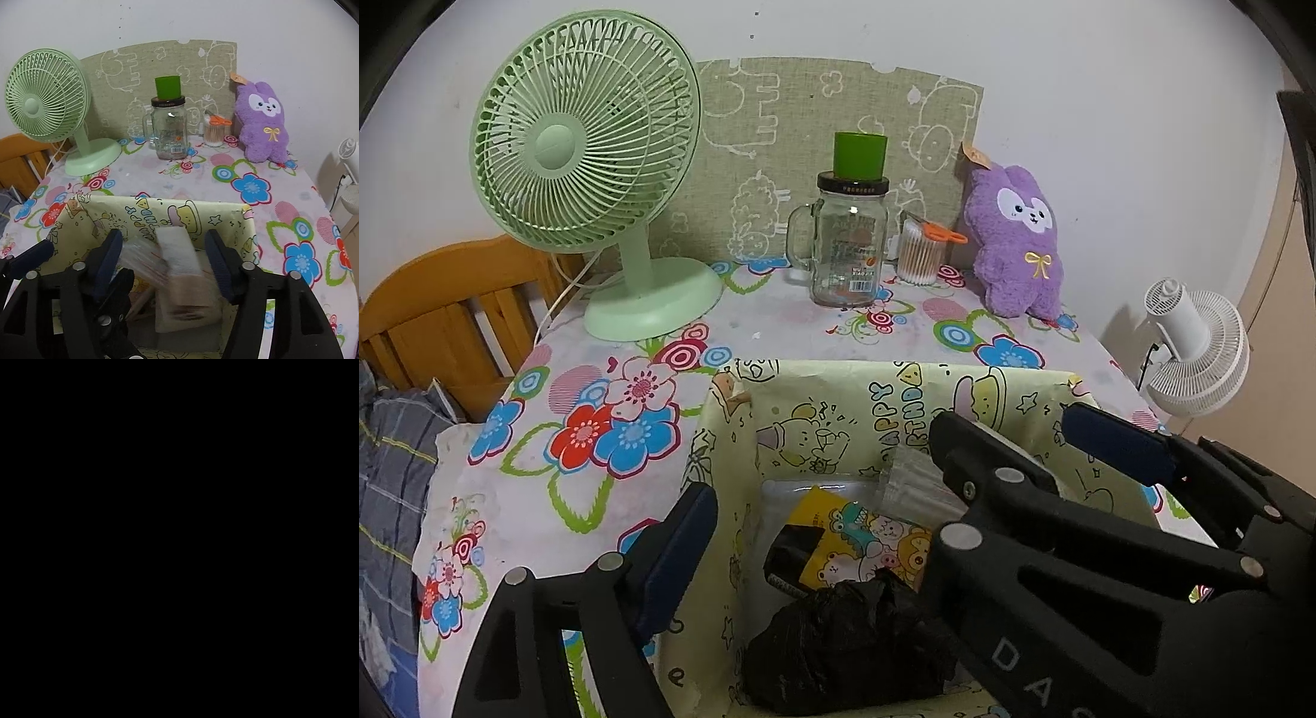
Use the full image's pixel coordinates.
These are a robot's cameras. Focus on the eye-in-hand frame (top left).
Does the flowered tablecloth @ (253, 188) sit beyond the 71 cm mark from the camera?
no

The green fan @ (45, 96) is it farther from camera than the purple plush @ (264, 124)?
no

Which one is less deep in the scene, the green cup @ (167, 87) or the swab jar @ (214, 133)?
green cup

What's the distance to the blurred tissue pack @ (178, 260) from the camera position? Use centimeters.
13.3

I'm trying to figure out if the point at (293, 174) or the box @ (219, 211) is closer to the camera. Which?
box @ (219, 211)

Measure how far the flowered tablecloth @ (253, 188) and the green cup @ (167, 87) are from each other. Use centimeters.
25.6

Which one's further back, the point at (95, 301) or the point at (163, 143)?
point at (163, 143)

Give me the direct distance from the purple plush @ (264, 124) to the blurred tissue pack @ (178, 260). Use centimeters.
34.7

